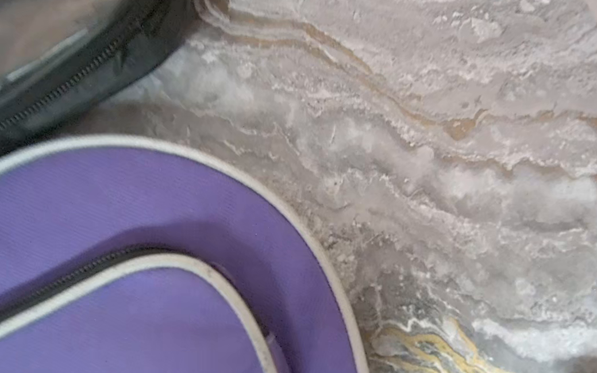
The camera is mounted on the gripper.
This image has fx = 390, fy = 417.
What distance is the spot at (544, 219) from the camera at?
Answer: 13.3 cm.
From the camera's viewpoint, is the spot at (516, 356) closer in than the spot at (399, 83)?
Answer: Yes.
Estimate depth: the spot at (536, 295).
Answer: 12.9 cm.
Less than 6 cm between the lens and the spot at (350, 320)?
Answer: No.
